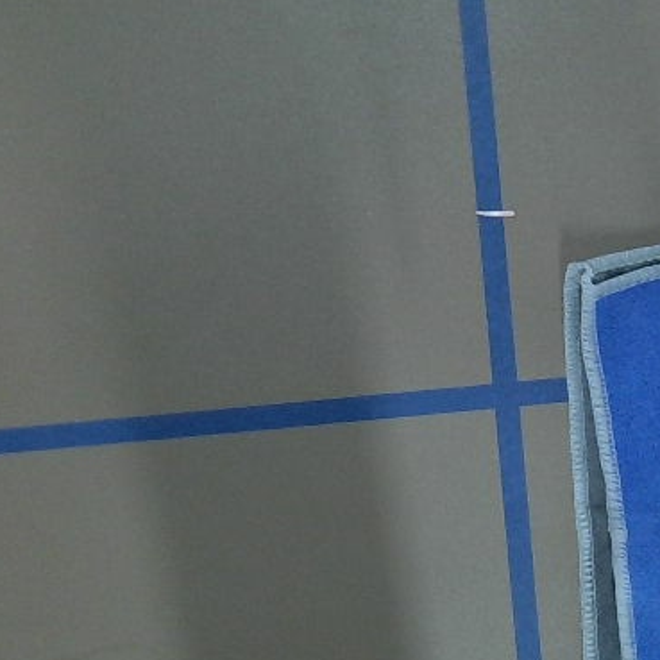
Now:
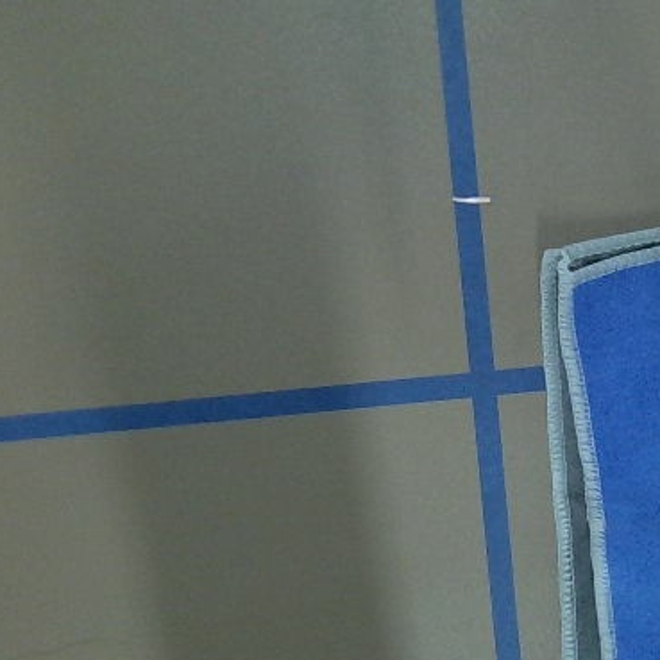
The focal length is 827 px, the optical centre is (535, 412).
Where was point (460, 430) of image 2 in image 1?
[483, 440]
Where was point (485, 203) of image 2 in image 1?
[509, 216]
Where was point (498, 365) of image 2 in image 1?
[520, 377]
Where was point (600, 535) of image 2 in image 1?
[621, 546]
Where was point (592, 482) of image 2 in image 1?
[614, 492]
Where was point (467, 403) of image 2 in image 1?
[490, 414]
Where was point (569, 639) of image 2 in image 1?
[590, 649]
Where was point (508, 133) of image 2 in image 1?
[532, 147]
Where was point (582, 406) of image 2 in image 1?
[604, 418]
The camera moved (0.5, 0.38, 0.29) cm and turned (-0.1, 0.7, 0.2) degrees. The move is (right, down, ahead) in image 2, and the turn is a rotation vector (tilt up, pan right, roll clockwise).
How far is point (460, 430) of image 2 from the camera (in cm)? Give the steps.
Match in image 1: (483, 440)
Lens distortion: small
With the camera's turn undone = (483, 440) rotated by (0.1, -0.7, -0.2) degrees = (473, 439)
Parallax in x = 473 - 460 = 13 px
Pixels from centre = 473 - 535 = -62 px
Depth = (focal length * move right - pixels from centre * move ahead) / parallax = (827 * 0.5 - (-62) * 0.29) / 13 = (413.5 - (-17.98)) / 13 = 431.48 / 13 = 33.2 cm
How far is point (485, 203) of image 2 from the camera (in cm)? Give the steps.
Match in image 1: (509, 216)
Lens distortion: small
With the camera's turn undone = (509, 216) rotated by (0.1, -0.7, -0.2) degrees = (498, 214)
Parallax in x = 498 - 485 = 13 px
Pixels from centre = 498 - 535 = -37 px
Depth = (focal length * move right - pixels from centre * move ahead) / parallax = (827 * 0.5 - (-37) * 0.29) / 13 = (413.5 - (-10.73)) / 13 = 424.23 / 13 = 32.6 cm
